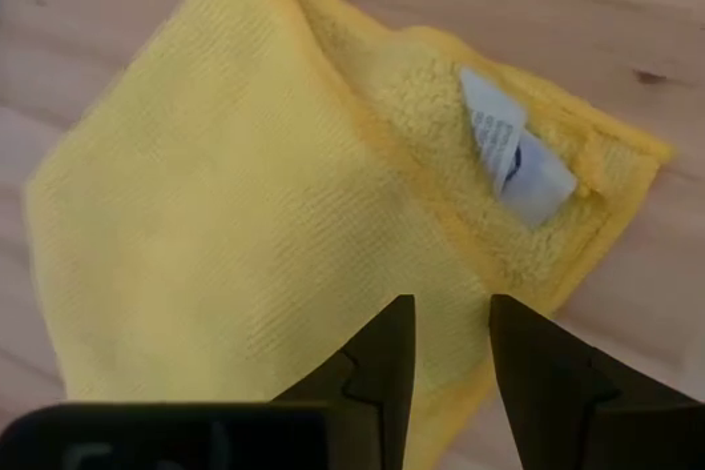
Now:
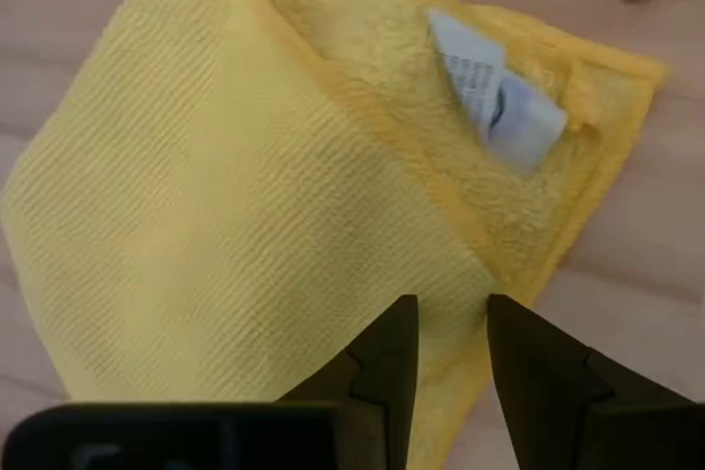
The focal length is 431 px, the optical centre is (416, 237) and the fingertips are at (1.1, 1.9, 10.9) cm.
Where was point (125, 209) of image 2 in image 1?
[150, 212]
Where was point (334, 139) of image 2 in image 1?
[358, 172]
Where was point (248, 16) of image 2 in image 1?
[290, 43]
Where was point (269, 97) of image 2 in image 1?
[306, 126]
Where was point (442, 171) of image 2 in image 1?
[455, 214]
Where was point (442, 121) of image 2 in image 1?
[460, 169]
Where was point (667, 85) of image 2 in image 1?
[671, 164]
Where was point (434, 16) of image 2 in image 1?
[465, 73]
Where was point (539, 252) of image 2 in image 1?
[538, 300]
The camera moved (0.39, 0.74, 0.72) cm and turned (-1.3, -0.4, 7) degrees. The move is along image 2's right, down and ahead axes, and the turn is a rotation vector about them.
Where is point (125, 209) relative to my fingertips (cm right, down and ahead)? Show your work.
Match in image 1: (150, 212)
Lens distortion: small
Without the rotation = (150, 212) rotated by (1.3, 0.4, -7) degrees = (152, 235)
Parallax in x = 152 - 125 = 27 px
Pixels from centre = 152 - 416 = -264 px
Depth = (focal length · move right - pixels from centre · move ahead) / parallax = (431 · 0.39 - (-264) · 0.72) / 27 = (168.09 - (-190.08)) / 27 = 358.17 / 27 = 13.3 cm
Right of the camera = (x - centre x) · depth / focal length = (125 - 416) · 13.3 / 431 = -9.0 cm
Down from the camera = (y - centre y) · depth / focal length = (209 - 237) · 13.3 / 431 = -0.9 cm
From the fingertips = (right, down, depth) - fingertips = (-9.0, -0.9, 13.3) - (1.1, 1.9, 10.9) = (-10.1, -2.8, 2.4) cm
Between the fingers? no
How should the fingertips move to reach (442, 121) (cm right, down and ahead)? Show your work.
Match in image 1: (460, 169)
Lens distortion: small
Without the rotation = (460, 169) rotated by (1.3, 0.4, -7) degrees = (454, 154)
Parallax in y = 154 - 121 = 33 px
Pixels from centre = 154 - 237 = -83 px
Depth = (focal length · move down - pixels from centre · move ahead) / parallax = (431 · 0.74 - (-83) · 0.72) / 33 = (318.94 - (-59.76)) / 33 = 378.7 / 33 = 11.5 cm
Right of the camera = (x - centre x) · depth / focal length = (442 - 416) · 11.5 / 431 = 0.7 cm
Down from the camera = (y - centre y) · depth / focal length = (121 - 237) · 11.5 / 431 = -3.1 cm
From the fingertips = (right, down, depth) - fingertips = (0.7, -3.1, 11.5) - (1.1, 1.9, 10.9) = (-0.4, -5.0, 0.6) cm
Between the fingers? no
